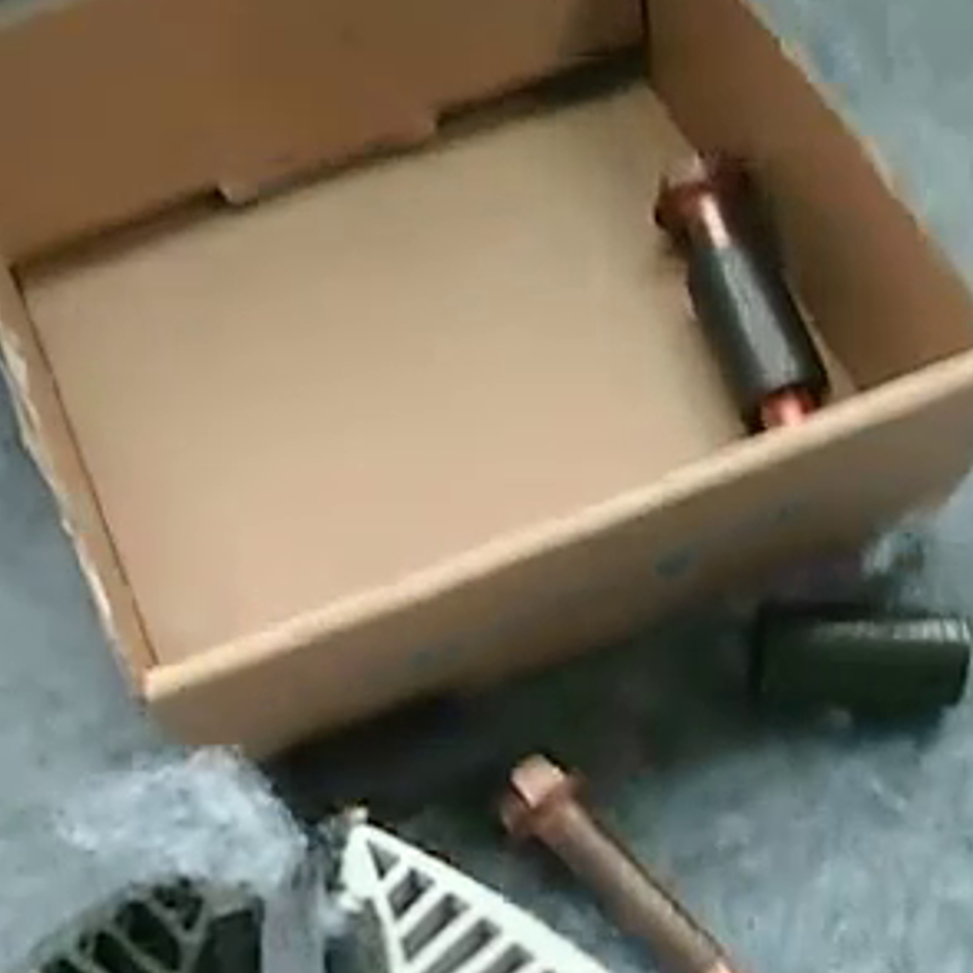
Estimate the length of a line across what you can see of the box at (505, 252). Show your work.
True span ≈ 15.6 cm
Opposite edges: (17, 421), (855, 132)
Apparent span = √((855 − 17)² + (421 − 132)²) = 886 px
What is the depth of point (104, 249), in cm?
32.6
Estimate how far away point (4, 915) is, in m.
0.266
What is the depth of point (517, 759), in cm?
26.9
